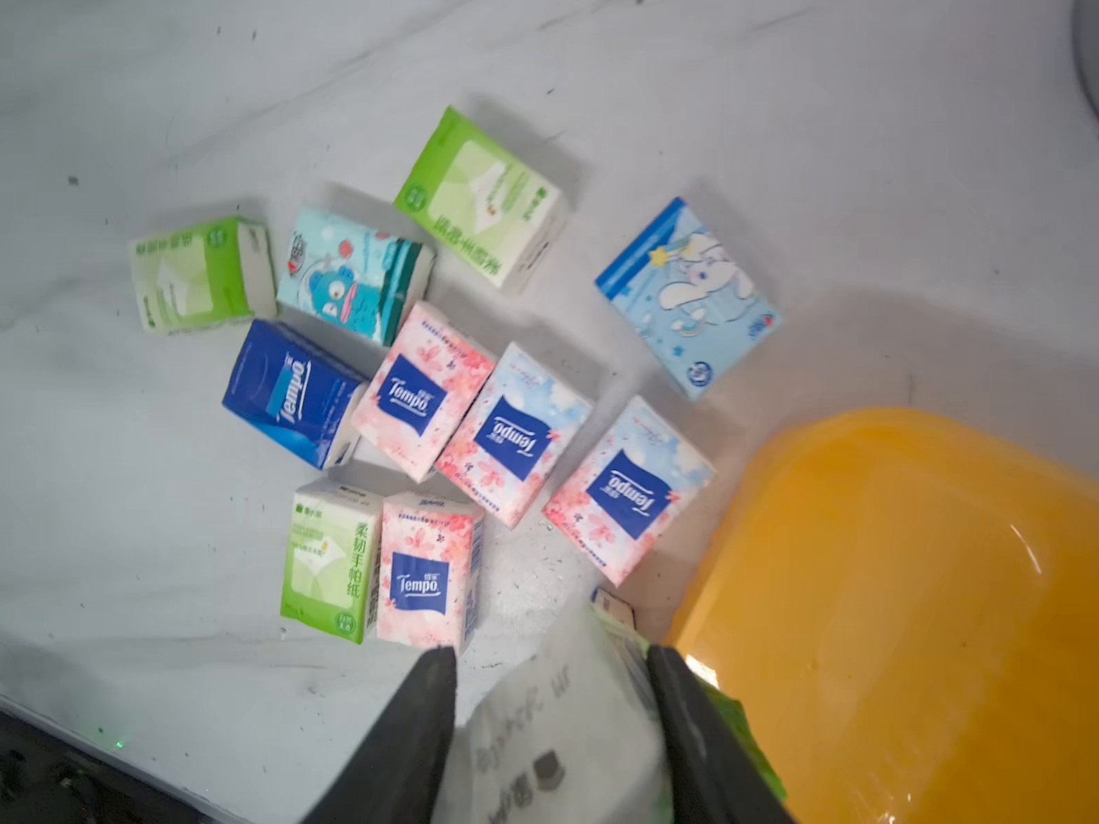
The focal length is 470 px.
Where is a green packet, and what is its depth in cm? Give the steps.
Position in the image: (201, 271)
Edges: (135, 285), (271, 264)
Size in the image = sqrt((271 - 135)^2 + (285 - 264)^2) = 138 px
Real size ≈ 7.6 cm
Distance = focal length * real size / size in the image = 470 * 7.6 / 138 = 25.9 cm
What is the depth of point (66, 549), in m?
0.325
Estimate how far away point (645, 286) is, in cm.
21.6
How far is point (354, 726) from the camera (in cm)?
29.1
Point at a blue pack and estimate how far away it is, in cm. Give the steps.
Position in the image: (293, 392)
Edges: (270, 437), (325, 351)
Size in the image = sqrt((325 - 270)^2 + (437 - 351)^2) = 102 px
Real size ≈ 5.5 cm
Distance = focal length * real size / size in the image = 470 * 5.5 / 102 = 25.3 cm
